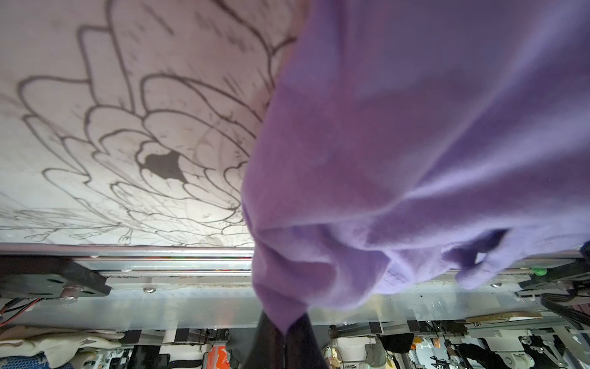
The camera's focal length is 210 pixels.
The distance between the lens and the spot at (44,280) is 13.4 centimeters.
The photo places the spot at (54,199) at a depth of 8.6 centimeters.
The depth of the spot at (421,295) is 27.3 centimeters.
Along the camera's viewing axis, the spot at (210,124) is 6.0 centimeters out.
